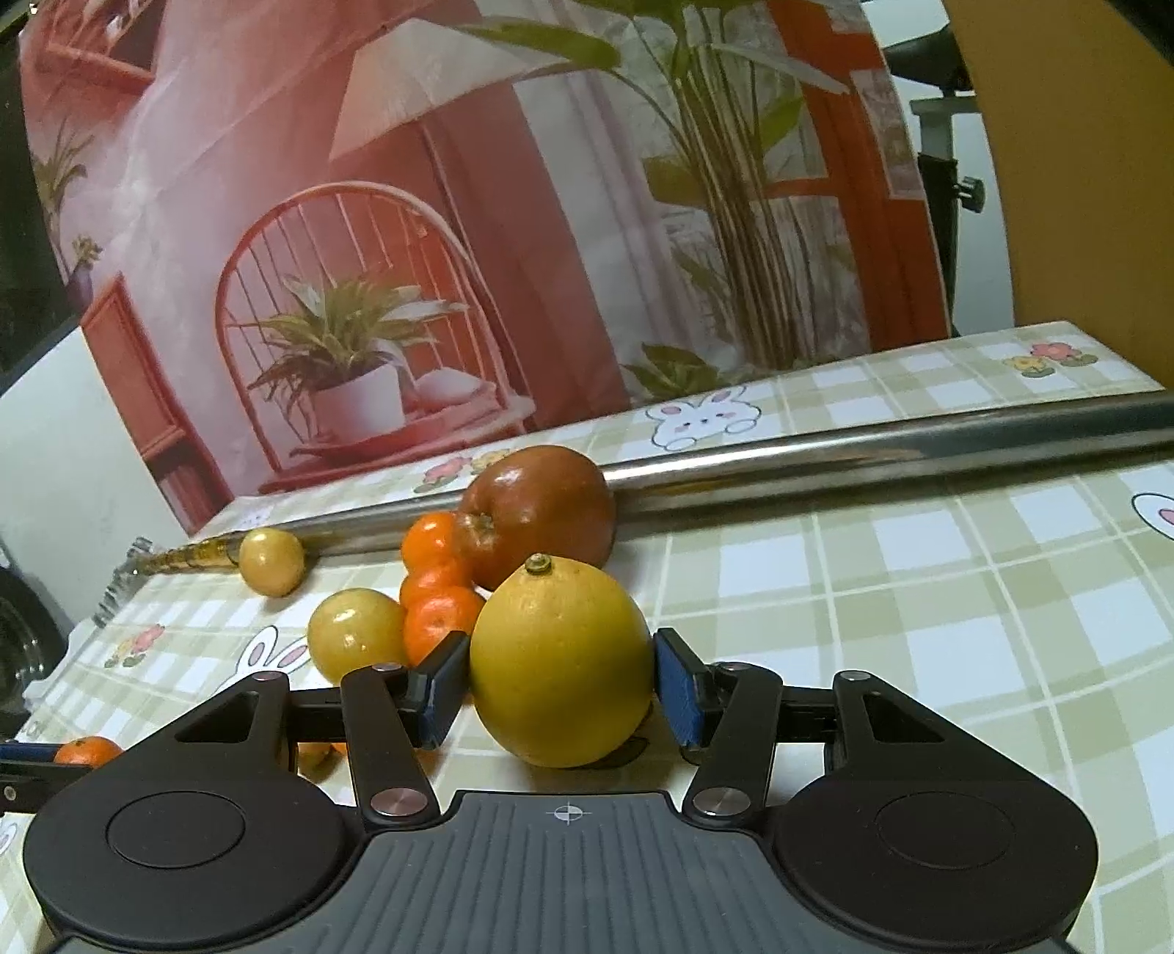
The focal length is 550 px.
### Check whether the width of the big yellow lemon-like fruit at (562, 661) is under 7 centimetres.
yes

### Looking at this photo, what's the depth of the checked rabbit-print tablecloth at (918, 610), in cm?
15.7 centimetres

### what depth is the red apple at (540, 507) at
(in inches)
8.3 inches

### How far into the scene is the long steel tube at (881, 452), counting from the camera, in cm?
20.4 centimetres

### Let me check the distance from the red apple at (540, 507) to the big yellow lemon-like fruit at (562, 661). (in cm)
9.9 centimetres

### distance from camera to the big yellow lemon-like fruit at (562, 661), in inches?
4.6 inches

